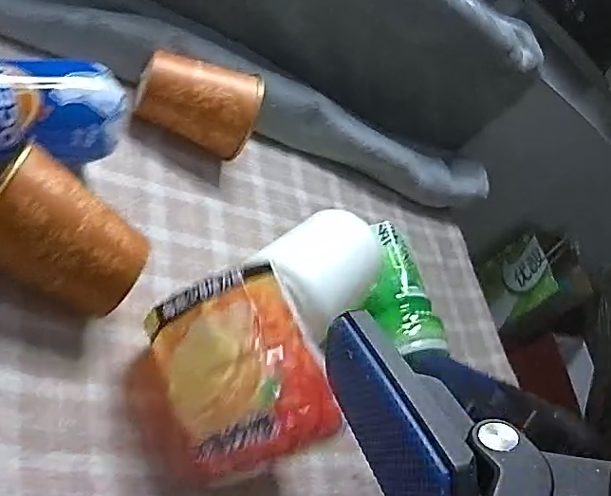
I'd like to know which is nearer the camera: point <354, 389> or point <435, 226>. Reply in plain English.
Of point <435, 226> and point <354, 389>, the one nearer the lens is point <354, 389>.
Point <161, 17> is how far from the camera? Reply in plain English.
The camera sees point <161, 17> at a depth of 41.6 centimetres.
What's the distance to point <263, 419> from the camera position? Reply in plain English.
The distance from the camera to point <263, 419> is 24.9 centimetres.
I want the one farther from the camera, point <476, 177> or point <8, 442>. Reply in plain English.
In terms of distance to the camera, between point <476, 177> and point <8, 442> the larger belongs to point <476, 177>.
